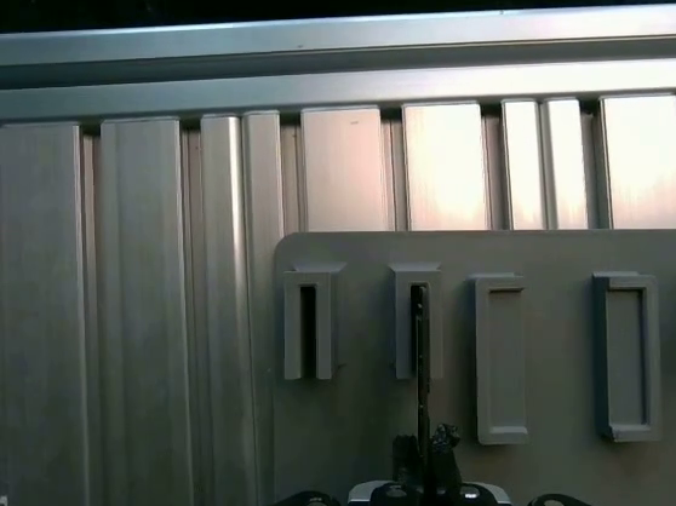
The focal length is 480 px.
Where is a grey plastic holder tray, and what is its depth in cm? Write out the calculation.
Location: (603, 351)
Edge pixels: (525, 233), (525, 500)
Size in the image = 500 - 233 = 267 px
True size ~ 9.9 cm
Distance = focal length * true size / size in the image = 480 * 9.9 / 267 = 17.8 cm
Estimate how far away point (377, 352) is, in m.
0.178
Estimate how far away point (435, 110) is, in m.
0.188
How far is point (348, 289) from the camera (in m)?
0.179
